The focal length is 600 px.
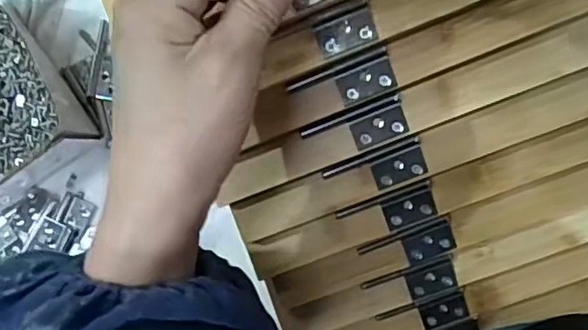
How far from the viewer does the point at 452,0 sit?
0.301 m

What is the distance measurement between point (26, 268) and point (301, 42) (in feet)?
0.530

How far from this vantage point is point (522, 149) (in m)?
0.343

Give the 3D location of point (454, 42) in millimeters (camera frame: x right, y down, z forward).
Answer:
(84, -64, 311)

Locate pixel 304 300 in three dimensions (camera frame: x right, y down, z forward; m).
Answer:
(0.006, 0.083, 0.366)

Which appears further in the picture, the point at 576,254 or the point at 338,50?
the point at 576,254

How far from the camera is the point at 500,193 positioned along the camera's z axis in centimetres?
35.5

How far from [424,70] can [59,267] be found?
0.655 feet

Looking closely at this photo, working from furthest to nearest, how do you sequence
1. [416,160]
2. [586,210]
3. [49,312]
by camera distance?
[586,210], [416,160], [49,312]

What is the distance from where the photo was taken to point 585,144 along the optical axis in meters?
0.343

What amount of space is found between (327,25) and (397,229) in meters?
0.127

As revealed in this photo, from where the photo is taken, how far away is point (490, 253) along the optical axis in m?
0.370

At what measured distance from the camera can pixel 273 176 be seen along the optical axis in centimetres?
32.9

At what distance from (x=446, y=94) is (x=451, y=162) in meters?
0.039

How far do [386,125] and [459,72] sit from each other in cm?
4.8

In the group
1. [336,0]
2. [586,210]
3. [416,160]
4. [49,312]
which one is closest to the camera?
[49,312]

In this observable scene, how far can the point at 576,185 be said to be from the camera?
363 millimetres

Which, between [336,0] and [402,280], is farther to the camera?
[402,280]

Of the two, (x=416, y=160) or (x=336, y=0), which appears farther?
(x=416, y=160)

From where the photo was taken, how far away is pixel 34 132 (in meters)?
0.392

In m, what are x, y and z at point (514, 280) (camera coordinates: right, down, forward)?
(0.141, 0.074, 0.383)

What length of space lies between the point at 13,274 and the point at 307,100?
0.529ft

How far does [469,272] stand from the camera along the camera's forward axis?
0.371m
